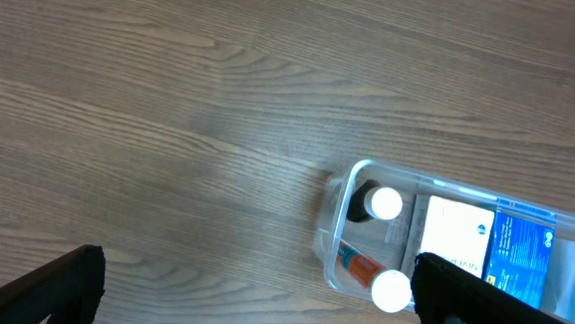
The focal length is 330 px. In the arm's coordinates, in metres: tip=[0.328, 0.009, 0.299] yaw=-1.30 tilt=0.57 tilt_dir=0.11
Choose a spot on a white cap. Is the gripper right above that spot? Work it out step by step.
White cap: pixel (383, 199)
Spot straight below the gripper: (231, 202)
Offset right in the image ≈ 0.136 m
Offset up in the image ≈ 0.009 m
Image right, in the arm's axes = (cos(yaw), sin(yaw)) = (cos(-1.30), sin(-1.30)) = (0.267, -0.964)
Image up, in the arm's axes = (-sin(yaw), cos(yaw)) = (0.964, 0.267)
Move = offset right × image right + offset up × image up = 0.136 × (0.267, -0.964) + 0.009 × (0.964, 0.267) = (0.045, -0.129) m
Target = tip + move = (0.328, 0.009) + (0.045, -0.129) = (0.373, -0.120) m
Length of the move = √(0.045² + (-0.129)²) = 0.137 m
Lined up (within 0.02 m)? 0.137 ≥ 0.02, so no
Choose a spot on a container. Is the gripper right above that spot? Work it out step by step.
Container: pixel (379, 237)
Spot straight below the gripper: (231, 202)
Offset right in the image ≈ 0.188 m
Offset up in the image ≈ -0.045 m
Image right, in the arm's axes = (cos(yaw), sin(yaw)) = (cos(-1.30), sin(-1.30)) = (0.267, -0.964)
Image up, in the arm's axes = (-sin(yaw), cos(yaw)) = (0.964, 0.267)
Move = offset right × image right + offset up × image up = 0.188 × (0.267, -0.964) + (-0.045) × (0.964, 0.267) = (0.007, -0.193) m
Target = tip + move = (0.328, 0.009) + (0.007, -0.193) = (0.335, -0.184) m
Length of the move = √(0.007² + (-0.193)²) = 0.193 m
Lined up (within 0.02 m)? 0.193 ≥ 0.02, so no
